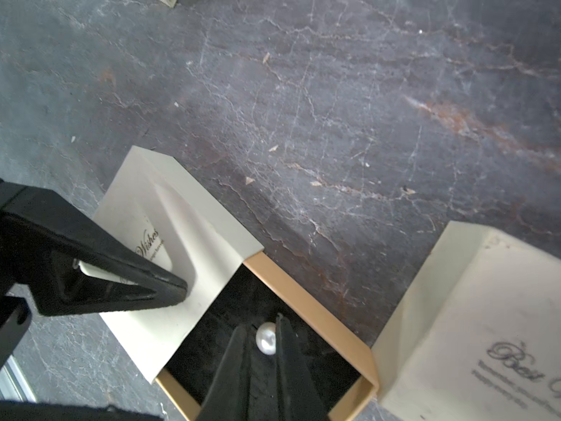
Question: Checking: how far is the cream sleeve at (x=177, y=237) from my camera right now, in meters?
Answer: 0.131

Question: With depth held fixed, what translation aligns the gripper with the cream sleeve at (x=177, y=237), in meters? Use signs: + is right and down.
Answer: (-0.046, -0.016)

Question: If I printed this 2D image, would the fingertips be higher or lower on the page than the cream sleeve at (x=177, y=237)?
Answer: lower

